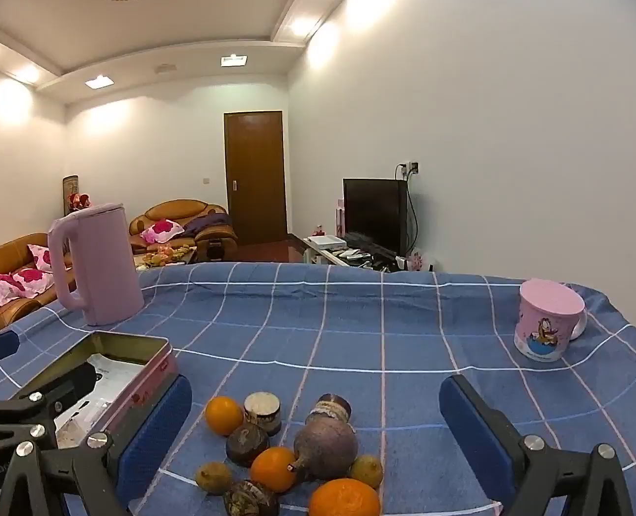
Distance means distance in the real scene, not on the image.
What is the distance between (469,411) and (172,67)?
15.060 feet

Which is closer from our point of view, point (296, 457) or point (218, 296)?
point (296, 457)

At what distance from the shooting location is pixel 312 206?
11.856 ft

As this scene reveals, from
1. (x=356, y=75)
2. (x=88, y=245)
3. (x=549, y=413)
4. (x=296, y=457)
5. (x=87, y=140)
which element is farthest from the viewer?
(x=87, y=140)

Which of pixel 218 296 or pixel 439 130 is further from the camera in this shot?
pixel 439 130

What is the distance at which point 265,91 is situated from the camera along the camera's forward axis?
4.11m

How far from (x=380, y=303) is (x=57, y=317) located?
617 mm

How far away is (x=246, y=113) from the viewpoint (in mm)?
4087

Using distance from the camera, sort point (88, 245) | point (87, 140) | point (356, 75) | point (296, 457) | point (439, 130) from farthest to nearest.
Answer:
1. point (87, 140)
2. point (356, 75)
3. point (439, 130)
4. point (88, 245)
5. point (296, 457)

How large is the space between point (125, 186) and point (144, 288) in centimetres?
408.8

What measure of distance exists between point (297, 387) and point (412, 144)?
1.70 meters

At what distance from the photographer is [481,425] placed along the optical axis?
69 mm

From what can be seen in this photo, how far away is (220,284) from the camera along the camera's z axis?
520 mm

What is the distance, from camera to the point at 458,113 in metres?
1.26

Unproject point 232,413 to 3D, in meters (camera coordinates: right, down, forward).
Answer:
(-0.075, 0.135, 0.231)

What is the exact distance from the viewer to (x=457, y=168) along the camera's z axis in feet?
4.43

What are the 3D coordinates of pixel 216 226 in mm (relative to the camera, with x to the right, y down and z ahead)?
(-1221, -396, 3506)

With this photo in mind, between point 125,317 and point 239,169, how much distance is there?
161.96 inches

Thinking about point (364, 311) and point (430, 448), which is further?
point (364, 311)

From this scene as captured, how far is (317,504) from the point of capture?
14.1 centimetres

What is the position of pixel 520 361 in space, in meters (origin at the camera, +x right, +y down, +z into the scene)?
(0.268, 0.128, 0.313)

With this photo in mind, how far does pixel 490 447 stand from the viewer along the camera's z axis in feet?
0.20

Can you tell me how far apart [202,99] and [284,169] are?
1.70m
